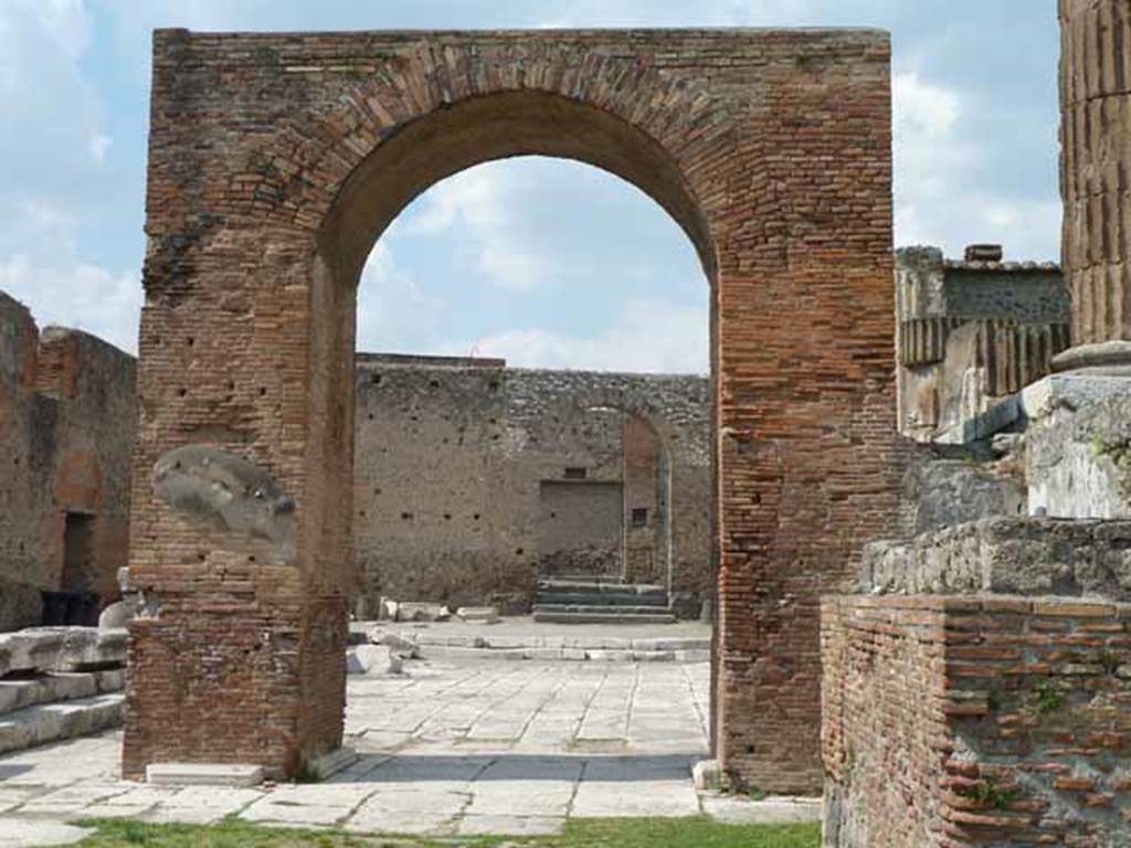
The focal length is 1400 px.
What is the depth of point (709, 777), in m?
8.750
